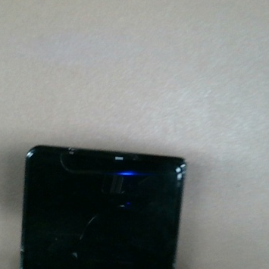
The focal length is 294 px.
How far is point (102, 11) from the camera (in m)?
0.132
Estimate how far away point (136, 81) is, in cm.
13.4
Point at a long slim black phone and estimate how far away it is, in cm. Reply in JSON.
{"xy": [101, 246], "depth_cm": 13.0}
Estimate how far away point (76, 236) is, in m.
0.130
